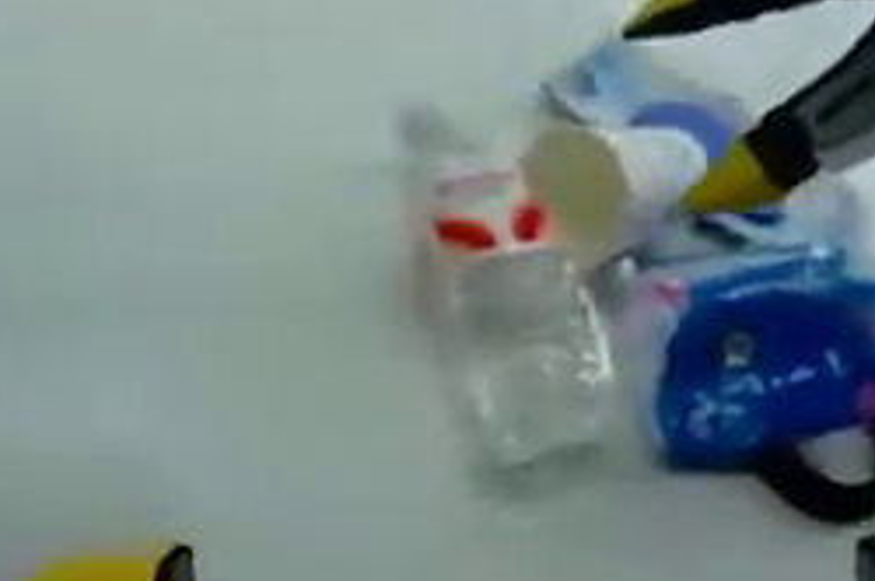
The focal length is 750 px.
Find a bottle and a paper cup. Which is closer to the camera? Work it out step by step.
Bottle: pixel (516, 320), depth ≈ 28.0 cm
Paper cup: pixel (610, 187), depth ≈ 31.2 cm
Comparison: 28.0 < 31.2
Closer: bottle
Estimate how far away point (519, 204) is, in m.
0.297
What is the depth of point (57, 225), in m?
0.289
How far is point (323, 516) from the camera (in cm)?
24.6
